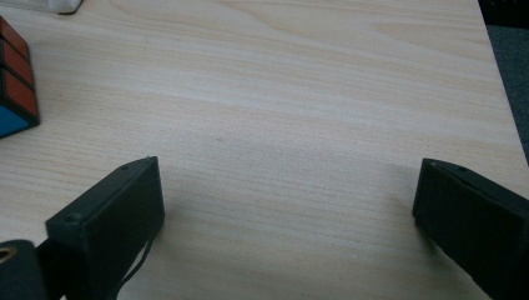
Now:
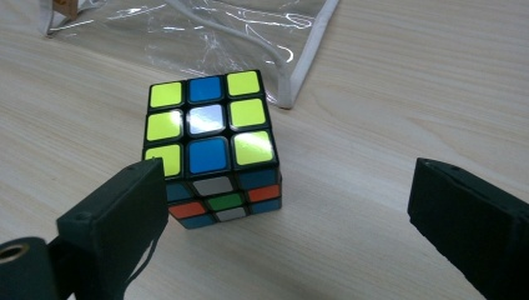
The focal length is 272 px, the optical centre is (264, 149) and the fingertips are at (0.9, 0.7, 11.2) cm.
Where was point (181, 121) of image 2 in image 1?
out of view
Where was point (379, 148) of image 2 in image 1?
[181, 37]
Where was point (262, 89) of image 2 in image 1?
out of view
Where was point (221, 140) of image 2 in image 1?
out of view
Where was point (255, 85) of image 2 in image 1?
out of view
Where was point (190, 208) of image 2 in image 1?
out of view
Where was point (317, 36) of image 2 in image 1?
out of view
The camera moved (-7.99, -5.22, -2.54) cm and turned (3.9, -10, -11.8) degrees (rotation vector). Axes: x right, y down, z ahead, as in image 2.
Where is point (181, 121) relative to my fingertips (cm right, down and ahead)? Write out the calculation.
In image 1: out of view, so can't triangulate
Estimated depth ≈ 12.1 cm
Right of the camera = (x - centre x) × depth / focal length = (181 - 264) × 12.1 / 272 = -3.7 cm
Down from the camera = (y - centre y) × depth / focal length = (121 - 149) × 12.1 / 272 = -1.2 cm
From the fingertips = (right, down, depth) - fingertips = (-3.7, -1.2, 12.1) - (0.9, 0.7, 11.2) = (-4.6, -1.9, 0.9) cm
Would the fingertips close on that exact spot? maybe
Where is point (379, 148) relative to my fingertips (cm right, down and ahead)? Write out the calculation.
In image 1: (181, 37)
Lens distortion: small
Without the rotation = (181, 37) rotated by (-3.9, 10, 11.8) degrees = (253, 52)
Parallax in x = 253 - 379 = -126 px
Pixels from centre = 253 - 264 = -11 px
Depth = (focal length × move right - pixels from centre × move ahead) / parallax = (272 × (-7.99) - (-11) × (-2.54)) / (-126) = (-2173.28 - 27.94) / (-126) = -2201.22 / (-126) = 17.5 cm
Right of the camera = (x - centre x) × depth / focal length = (379 - 264) × 17.5 / 272 = 7.4 cm
Down from the camera = (y - centre y) × depth / focal length = (148 - 149) × 17.5 / 272 = -0.1 cm
From the fingertips = (right, down, depth) - fingertips = (7.4, -0.1, 17.5) - (0.9, 0.7, 11.2) = (6.5, -0.8, 6.3) cm
Would the fingertips close on that exact spot? no
